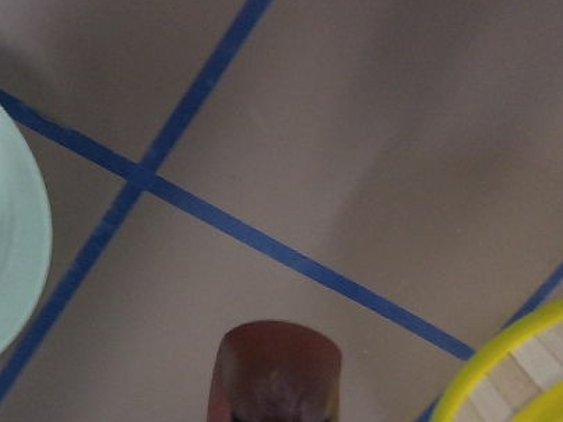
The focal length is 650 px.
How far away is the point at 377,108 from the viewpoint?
1.073ft

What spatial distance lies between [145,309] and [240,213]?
2.95 inches

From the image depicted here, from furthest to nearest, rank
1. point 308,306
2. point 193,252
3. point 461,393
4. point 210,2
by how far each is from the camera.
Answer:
point 461,393, point 308,306, point 193,252, point 210,2

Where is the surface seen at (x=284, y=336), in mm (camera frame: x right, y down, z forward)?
(1, 30, 156)

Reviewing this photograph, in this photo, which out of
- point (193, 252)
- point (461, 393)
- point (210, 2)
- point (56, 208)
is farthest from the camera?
point (461, 393)

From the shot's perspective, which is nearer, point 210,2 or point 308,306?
point 210,2

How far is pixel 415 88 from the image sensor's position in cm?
32.7

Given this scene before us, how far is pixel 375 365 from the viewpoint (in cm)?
39.6

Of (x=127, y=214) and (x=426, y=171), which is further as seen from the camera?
(x=426, y=171)

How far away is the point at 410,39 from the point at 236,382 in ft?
0.721

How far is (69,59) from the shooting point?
28.5 centimetres

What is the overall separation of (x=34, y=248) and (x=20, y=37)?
0.096 metres

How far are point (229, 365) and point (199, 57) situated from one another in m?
0.183

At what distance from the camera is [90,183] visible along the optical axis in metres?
0.311

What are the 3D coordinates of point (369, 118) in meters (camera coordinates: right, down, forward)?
(0.044, -0.046, 0.328)

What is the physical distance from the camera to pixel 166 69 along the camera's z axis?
0.297 metres

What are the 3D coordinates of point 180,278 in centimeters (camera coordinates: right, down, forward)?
(-5.4, 3.6, 34.4)

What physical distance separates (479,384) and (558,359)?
0.159 feet

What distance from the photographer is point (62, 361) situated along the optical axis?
13.76 inches

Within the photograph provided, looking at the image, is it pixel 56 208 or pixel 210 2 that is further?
pixel 56 208

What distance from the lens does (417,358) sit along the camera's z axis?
0.401 meters

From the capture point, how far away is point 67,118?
29.6cm

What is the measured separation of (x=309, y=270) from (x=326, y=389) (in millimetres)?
208
